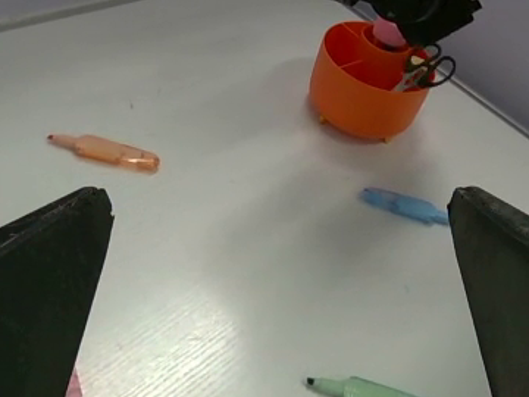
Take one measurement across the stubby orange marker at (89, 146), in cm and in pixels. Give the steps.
Real size ≈ 11.6 cm
Edge pixels: (49, 136), (159, 164)
Size in the image = √((159 - 49)² + (164 - 136)²) = 114 px
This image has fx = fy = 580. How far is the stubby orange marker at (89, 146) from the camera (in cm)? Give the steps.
Distance = focal length · real size / size in the image = 580 · 11.6 / 114 = 59.0 cm
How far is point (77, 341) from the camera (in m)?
0.130
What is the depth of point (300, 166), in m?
0.663
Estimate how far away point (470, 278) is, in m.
0.135
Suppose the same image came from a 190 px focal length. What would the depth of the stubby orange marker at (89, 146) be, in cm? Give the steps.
Distance = focal length · real size / size in the image = 190 · 11.6 / 114 = 19.3 cm
